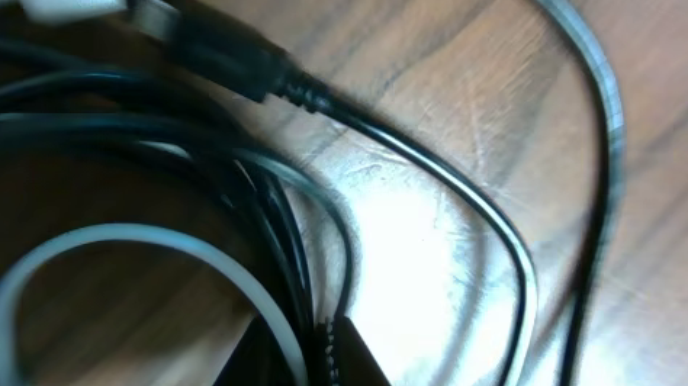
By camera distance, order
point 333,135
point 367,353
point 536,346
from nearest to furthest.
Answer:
1. point 367,353
2. point 333,135
3. point 536,346

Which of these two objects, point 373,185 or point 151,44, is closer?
point 151,44

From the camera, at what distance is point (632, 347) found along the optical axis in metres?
0.156

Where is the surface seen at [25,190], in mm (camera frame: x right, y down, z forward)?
(-60, 0, 83)

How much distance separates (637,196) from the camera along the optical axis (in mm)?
139

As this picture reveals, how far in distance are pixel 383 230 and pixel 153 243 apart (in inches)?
2.06

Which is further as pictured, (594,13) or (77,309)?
(594,13)

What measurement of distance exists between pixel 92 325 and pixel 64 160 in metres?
0.036

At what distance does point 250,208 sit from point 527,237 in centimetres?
7.6

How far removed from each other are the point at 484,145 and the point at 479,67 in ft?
0.062

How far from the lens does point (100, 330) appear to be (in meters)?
0.096

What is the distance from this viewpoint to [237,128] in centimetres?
9.3

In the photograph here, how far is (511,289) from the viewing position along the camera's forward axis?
13.2cm

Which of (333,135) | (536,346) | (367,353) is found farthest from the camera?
(536,346)

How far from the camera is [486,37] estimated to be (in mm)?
110

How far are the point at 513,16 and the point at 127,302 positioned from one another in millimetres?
107

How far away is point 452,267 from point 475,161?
28 millimetres

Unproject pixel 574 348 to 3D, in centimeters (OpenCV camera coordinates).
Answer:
(6.8, 4.6, 14.7)

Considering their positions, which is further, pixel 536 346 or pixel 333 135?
pixel 536 346

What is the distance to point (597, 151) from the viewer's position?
0.130m

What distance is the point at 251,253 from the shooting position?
101mm

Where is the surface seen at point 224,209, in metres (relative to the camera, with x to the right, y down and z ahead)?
(-0.025, 0.003, 0.096)

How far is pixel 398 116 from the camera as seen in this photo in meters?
0.107
